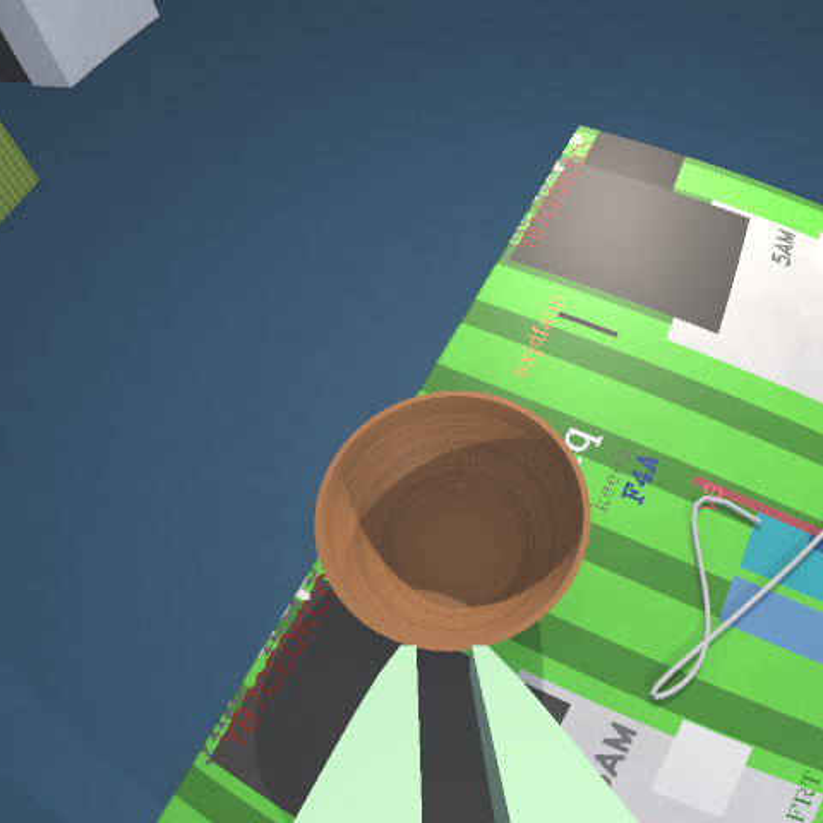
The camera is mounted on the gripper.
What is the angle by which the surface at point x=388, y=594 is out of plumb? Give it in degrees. roughly 31 deg
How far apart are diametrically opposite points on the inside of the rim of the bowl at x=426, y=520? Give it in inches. roughly 5 inches
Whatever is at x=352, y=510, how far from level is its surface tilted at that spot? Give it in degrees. roughly 65 deg
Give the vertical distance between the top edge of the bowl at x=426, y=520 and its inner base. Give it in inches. roughly 2 inches
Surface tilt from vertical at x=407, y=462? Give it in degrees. roughly 29 deg
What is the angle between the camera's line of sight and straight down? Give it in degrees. roughly 30 deg
